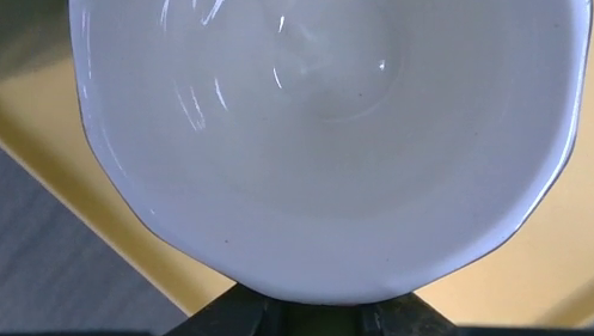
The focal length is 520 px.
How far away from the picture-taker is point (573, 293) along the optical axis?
216 mm

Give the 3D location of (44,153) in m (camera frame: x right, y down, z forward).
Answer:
(-0.100, -0.005, 0.211)

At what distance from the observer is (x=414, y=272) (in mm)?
94

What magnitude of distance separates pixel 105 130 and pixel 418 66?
5.9 cm

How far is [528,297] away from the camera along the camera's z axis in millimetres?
219

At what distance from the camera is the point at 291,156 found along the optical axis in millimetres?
100

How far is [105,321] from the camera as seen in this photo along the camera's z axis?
23.6cm

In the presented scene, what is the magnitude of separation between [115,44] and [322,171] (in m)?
0.043

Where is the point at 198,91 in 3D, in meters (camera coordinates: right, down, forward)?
(-0.018, -0.014, 0.099)

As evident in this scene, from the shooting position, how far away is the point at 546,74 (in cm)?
8.8

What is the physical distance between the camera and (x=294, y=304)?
0.101 metres

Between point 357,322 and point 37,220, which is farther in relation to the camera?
point 37,220

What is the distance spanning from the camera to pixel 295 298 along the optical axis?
0.315 feet

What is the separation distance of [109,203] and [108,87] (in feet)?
0.443

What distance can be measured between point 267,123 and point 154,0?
30 millimetres

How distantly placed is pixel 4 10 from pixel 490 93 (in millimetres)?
111

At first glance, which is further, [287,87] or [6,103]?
[6,103]

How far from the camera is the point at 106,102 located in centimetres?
9.3

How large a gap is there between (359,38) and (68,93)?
0.142m

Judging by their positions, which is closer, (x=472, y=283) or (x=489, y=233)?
(x=489, y=233)

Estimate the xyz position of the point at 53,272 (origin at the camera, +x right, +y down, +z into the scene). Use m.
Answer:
(-0.106, 0.046, 0.230)
